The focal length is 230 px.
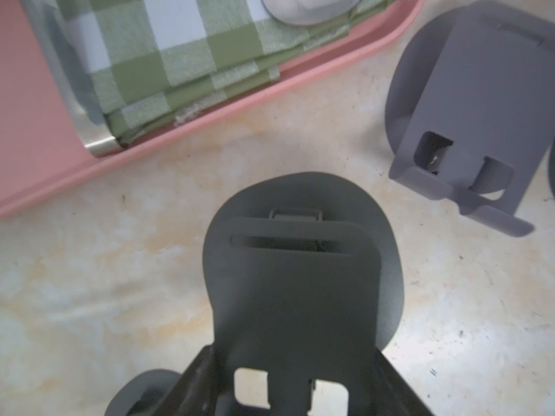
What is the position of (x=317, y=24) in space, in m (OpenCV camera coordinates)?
(0.019, -0.078, 0.109)

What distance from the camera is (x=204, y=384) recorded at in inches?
2.83

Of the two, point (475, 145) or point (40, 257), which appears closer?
point (475, 145)

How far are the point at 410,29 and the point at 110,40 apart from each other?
0.146 m

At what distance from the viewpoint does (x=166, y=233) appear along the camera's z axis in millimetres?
137

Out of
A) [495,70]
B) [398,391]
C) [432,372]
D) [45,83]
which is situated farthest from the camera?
[45,83]

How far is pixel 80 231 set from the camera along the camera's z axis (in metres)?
0.144

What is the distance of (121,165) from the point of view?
139 millimetres

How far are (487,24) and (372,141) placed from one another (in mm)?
60

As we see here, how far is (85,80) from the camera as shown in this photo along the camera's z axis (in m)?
0.117

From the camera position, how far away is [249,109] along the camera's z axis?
0.424 feet

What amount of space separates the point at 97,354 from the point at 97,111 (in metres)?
0.136

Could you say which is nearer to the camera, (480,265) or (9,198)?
(480,265)

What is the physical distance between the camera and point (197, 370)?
0.074m

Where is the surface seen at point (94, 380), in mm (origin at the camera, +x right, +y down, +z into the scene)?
(-116, 103, 145)

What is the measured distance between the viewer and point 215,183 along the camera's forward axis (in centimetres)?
13.3

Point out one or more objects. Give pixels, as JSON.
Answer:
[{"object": "phone stand", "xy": [298, 288]}]

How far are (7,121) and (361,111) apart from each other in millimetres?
205
